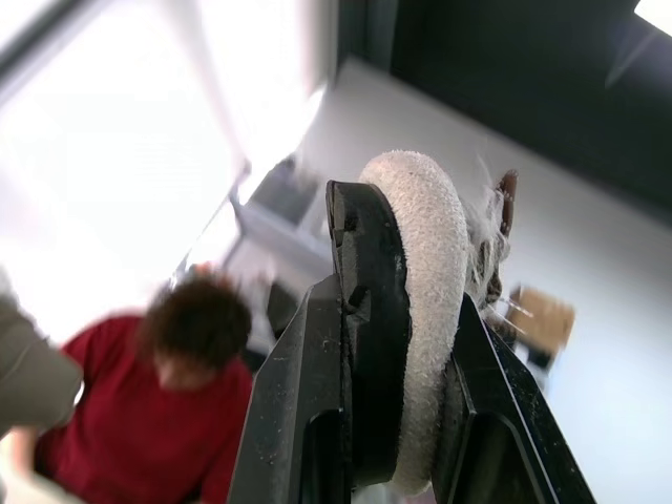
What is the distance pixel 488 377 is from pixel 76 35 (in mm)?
1270

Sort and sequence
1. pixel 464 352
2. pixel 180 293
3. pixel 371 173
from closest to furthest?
1. pixel 464 352
2. pixel 371 173
3. pixel 180 293

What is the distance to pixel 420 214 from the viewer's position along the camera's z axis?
7.2 centimetres

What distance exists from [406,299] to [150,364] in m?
1.035

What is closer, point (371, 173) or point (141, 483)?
point (371, 173)

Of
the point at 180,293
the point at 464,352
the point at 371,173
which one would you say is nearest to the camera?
the point at 464,352

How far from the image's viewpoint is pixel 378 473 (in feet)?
0.228

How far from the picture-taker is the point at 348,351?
0.217 ft

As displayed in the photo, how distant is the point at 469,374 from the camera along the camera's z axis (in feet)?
0.200

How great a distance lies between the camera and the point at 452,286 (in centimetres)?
6.6

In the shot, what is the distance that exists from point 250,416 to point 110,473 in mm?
1062

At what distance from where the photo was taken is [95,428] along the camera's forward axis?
2.974 feet

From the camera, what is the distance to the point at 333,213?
8.6 centimetres

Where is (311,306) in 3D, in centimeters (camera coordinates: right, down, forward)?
(-0.4, 1.0, 7.4)

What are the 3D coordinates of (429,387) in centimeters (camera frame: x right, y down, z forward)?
(1.5, 2.1, 6.5)

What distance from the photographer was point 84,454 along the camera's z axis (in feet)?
2.934

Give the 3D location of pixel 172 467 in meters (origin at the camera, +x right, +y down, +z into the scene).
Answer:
(-0.366, 0.483, 0.915)

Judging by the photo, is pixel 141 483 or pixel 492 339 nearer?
pixel 492 339

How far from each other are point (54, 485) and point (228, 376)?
0.419 meters

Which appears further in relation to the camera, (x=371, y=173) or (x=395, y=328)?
(x=371, y=173)

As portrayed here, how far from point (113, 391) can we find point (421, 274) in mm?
1062

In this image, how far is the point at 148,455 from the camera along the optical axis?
2.968ft
